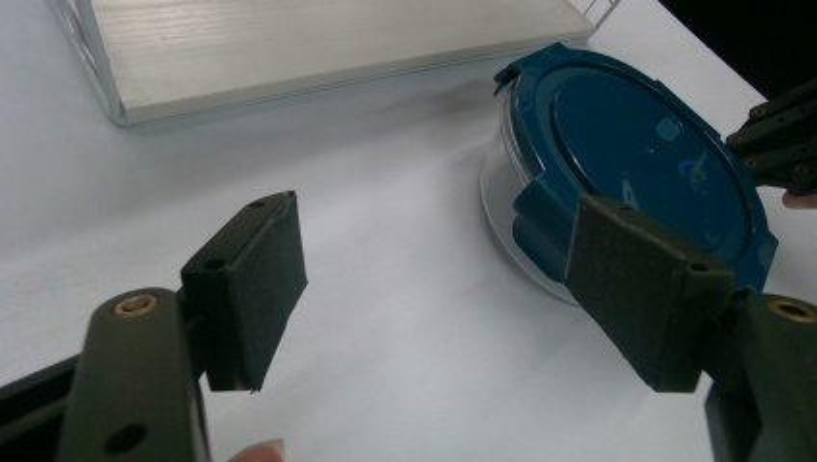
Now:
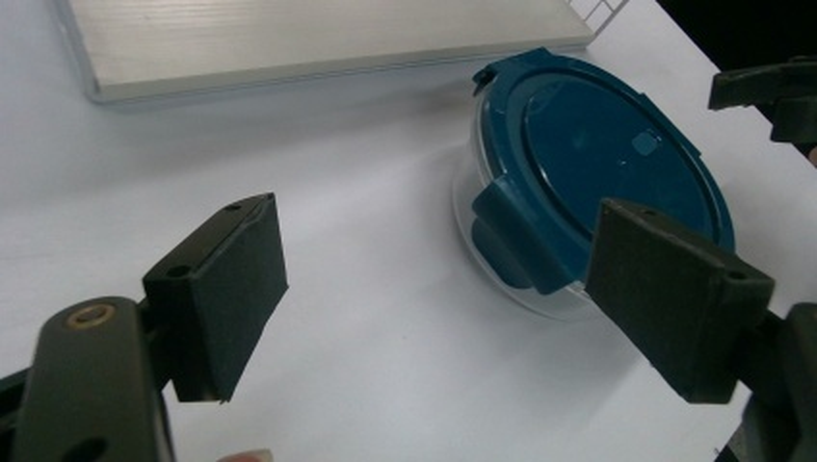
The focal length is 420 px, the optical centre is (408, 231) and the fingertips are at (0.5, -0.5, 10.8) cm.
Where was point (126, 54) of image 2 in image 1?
[148, 76]
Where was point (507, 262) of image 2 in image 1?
[554, 261]
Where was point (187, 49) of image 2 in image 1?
[206, 66]
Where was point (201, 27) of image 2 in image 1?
[217, 44]
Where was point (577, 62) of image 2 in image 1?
[593, 55]
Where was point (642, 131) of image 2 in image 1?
[664, 118]
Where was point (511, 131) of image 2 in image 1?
[543, 127]
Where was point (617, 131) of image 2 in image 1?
[641, 120]
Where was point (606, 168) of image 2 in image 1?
[636, 157]
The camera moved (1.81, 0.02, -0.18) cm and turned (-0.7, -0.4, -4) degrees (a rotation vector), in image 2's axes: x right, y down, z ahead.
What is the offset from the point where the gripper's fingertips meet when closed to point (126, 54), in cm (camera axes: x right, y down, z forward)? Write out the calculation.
Same point in image 1: (148, 76)
Lens distortion: small
With the camera's turn undone = (148, 76) rotated by (0.7, 0.4, 4) degrees = (162, 53)
Parallax in x = 162 - 126 = 36 px
Pixels from centre = 162 - 408 = -246 px
Depth = (focal length × move right - pixels from centre × move ahead) / parallax = (420 × 1.81 - (-246) × (-0.18)) / 36 = (760.2 - 44.28) / 36 = 715.92 / 36 = 19.9 cm
Right of the camera ≈ -13.6 cm
Down from the camera ≈ -8.5 cm
From the fingertips = (right, down, depth) - fingertips = (-13.6, -8.5, 19.9) - (0.5, -0.5, 10.8) = (-14.1, -8.0, 9.1) cm
If I closed now, would that point be between the fingertips? no
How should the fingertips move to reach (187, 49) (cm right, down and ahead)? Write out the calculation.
Same point in image 1: (206, 66)
Lens distortion: small
With the camera's turn undone = (206, 66) rotated by (0.7, 0.4, 4) degrees = (221, 47)
Parallax in x = 221 - 187 = 34 px
Pixels from centre = 221 - 408 = -187 px
Depth = (focal length × move right - pixels from centre × move ahead) / parallax = (420 × 1.81 - (-187) × (-0.18)) / 34 = (760.2 - 33.66) / 34 = 726.54 / 34 = 21.4 cm
Right of the camera ≈ -11.4 cm
Down from the camera ≈ -9.4 cm
From the fingertips = (right, down, depth) - fingertips = (-11.4, -9.4, 21.4) - (0.5, -0.5, 10.8) = (-11.9, -8.9, 10.6) cm
If I closed now, would that point be between the fingertips? no
